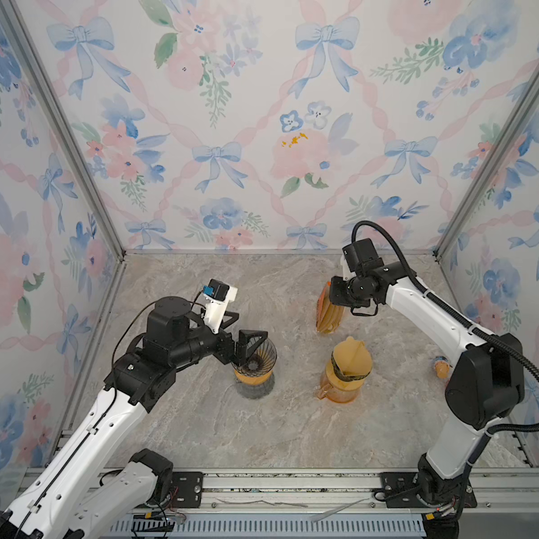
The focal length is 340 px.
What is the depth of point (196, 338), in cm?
59.0
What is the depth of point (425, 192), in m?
1.10
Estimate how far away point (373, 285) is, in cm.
65.0
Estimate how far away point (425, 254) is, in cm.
127.0
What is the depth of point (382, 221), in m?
1.19
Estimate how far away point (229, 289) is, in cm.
61.1
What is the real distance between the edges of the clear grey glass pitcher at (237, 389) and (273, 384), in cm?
9.6
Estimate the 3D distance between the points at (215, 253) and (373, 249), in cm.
68.5
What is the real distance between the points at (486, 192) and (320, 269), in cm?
56.7
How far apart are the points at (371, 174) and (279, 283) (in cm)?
45.5
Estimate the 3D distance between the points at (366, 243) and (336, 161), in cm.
41.6
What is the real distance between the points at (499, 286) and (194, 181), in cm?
97.4
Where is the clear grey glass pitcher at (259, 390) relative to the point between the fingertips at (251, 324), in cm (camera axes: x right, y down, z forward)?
1.6, 18.8, 16.5
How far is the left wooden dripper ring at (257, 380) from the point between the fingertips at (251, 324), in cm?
18.9
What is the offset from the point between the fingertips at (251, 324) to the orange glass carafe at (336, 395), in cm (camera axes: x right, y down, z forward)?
22.1, 21.2, 19.7
